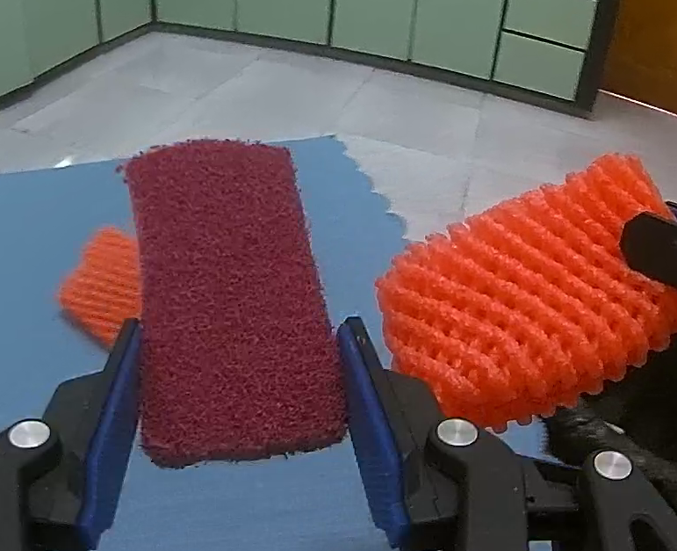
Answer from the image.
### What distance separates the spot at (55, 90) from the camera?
Approx. 1.75 m

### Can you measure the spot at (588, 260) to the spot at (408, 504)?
Approx. 0.11 m

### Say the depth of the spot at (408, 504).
Approx. 0.07 m

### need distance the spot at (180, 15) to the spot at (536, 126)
Approx. 1.70 m

